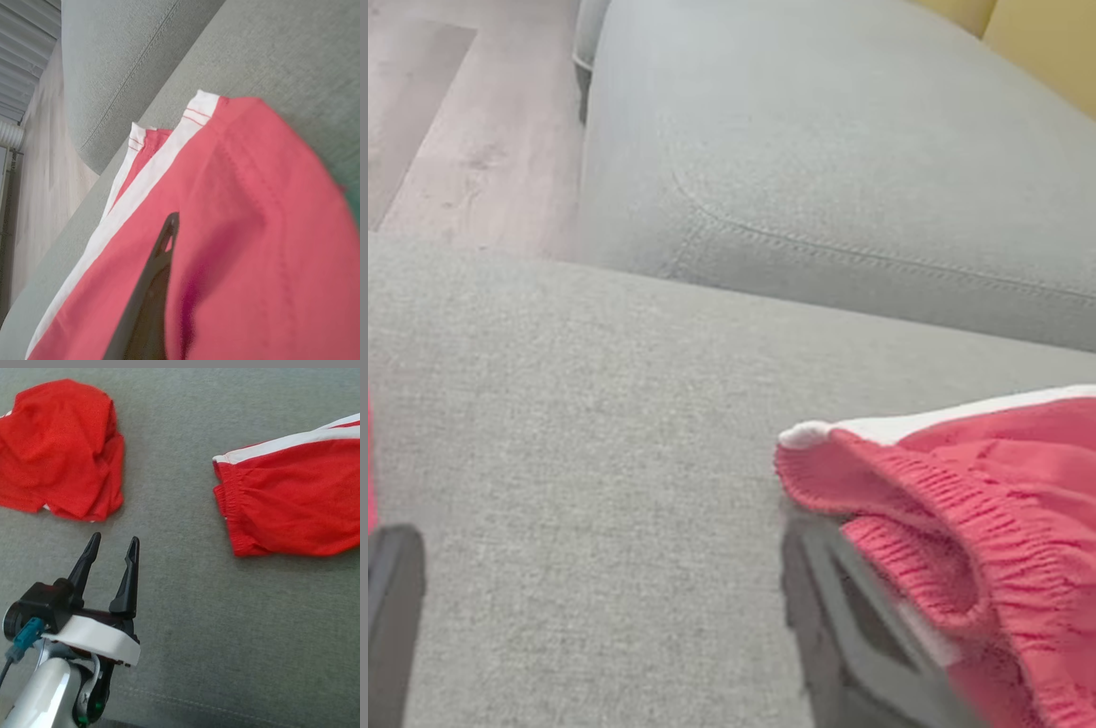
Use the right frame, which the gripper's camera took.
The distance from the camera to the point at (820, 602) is 3.6 inches.
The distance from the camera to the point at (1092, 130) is 41.8 inches.
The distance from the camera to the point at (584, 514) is 10.1 inches.
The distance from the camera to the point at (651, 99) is 34.2 inches.
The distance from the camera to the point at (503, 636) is 8.3 inches.
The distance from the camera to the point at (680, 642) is 8.9 inches.
